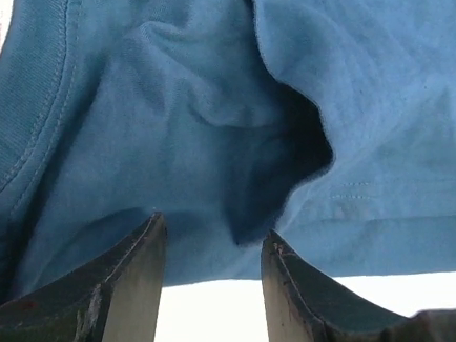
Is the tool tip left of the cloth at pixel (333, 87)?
Yes.
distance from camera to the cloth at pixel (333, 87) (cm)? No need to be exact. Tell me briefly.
It's about 13 centimetres away.
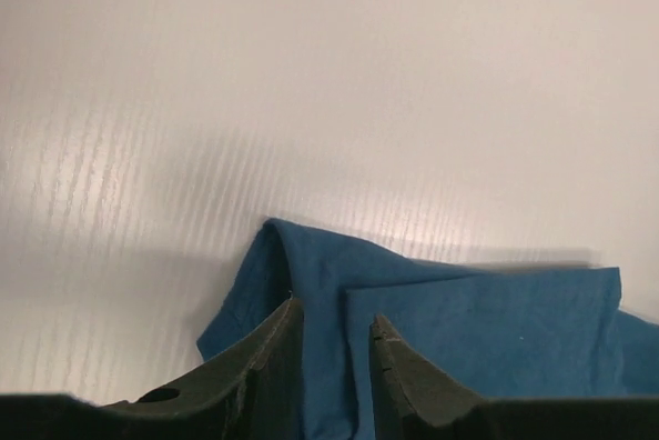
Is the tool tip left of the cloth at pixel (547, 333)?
Yes.
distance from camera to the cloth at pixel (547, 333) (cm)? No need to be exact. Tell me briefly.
It's about 25 centimetres away.
